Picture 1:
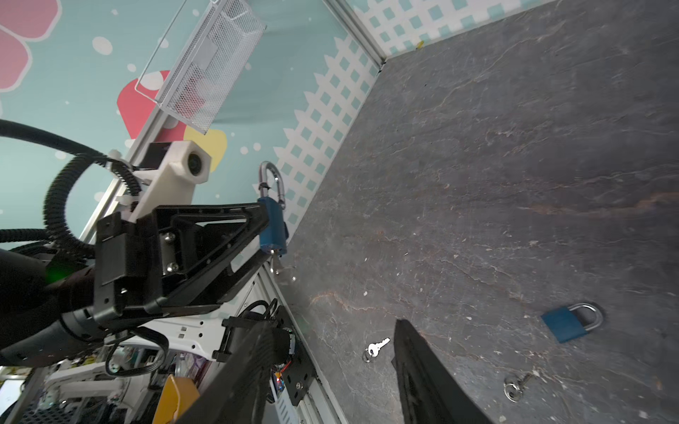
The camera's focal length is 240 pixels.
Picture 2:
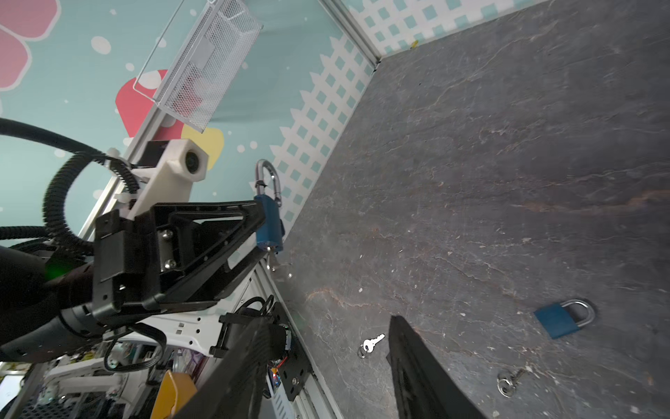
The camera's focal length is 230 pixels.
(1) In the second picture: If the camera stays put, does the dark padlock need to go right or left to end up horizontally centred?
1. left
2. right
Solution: 1
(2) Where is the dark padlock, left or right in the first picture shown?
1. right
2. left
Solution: 1
